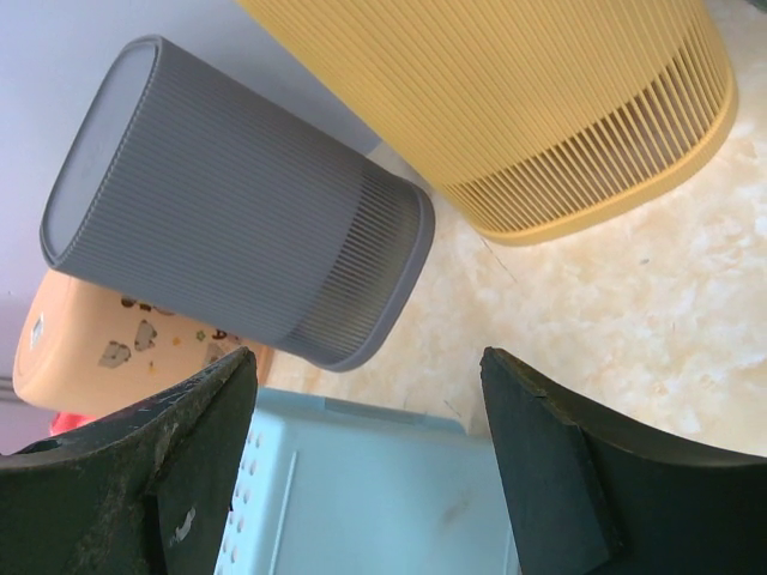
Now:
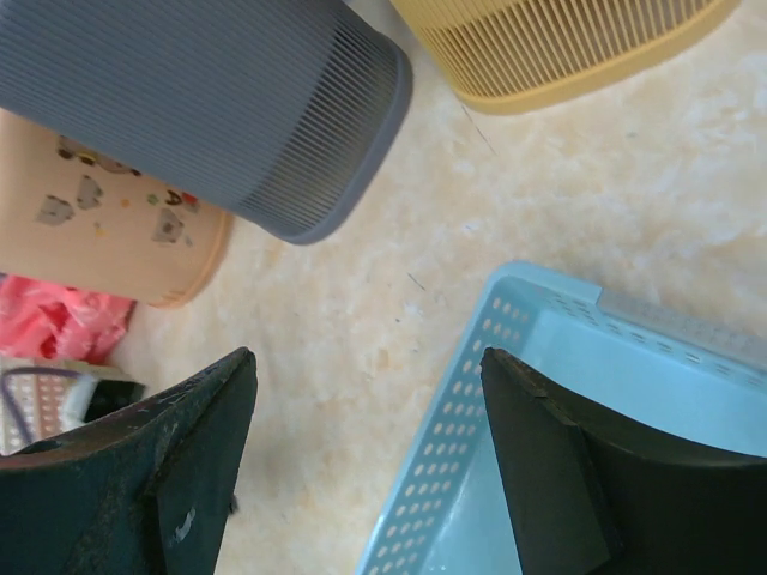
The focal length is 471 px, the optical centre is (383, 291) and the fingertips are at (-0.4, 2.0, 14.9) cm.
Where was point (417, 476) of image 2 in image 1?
out of view
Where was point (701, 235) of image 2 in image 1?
[729, 356]
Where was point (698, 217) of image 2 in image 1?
[722, 339]
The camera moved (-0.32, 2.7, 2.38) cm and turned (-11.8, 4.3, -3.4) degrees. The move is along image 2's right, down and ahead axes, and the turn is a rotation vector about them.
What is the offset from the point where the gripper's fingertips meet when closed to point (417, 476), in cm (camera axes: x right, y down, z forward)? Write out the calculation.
Match in image 1: out of view, so can't triangulate
Depth by eye ≈ 30.6 cm
Right of the camera = (x − centre x) × depth ÷ focal length = (417 − 383) × 30.6 ÷ 471 = 2.2 cm
Down from the camera = (y − centre y) × depth ÷ focal length = (476 − 291) × 30.6 ÷ 471 = 12.0 cm
Offset = (right, down, depth) − fingertips = (2.2, 12.0, 30.6) − (-0.4, 2.0, 14.9) = (2.6, 10.0, 15.7) cm
Between the fingers? no
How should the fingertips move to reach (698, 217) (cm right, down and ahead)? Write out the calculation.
Match in image 1: (722, 339)
Lens distortion: small
Without the rotation = (722, 339) rotated by (11.8, -4.3, 3.4) degrees = (669, 260)
Parallax in y = 260 − 217 = 43 px
Pixels from centre = 260 − 291 = -31 px
Depth = (focal length × move down − pixels from centre × move ahead) ÷ parallax = (471 × 2.7 − (-31) × 2.38) ÷ 43 = (1271.7 − (-73.78)) ÷ 43 = 1345.48 ÷ 43 = 31.3 cm
Right of the camera ≈ 21.2 cm
Down from the camera ≈ -5.0 cm
Offset = (right, down, depth) − fingertips = (21.2, -5.0, 31.3) − (-0.4, 2.0, 14.9) = (21.6, -7.0, 16.4) cm
Between the fingers? no
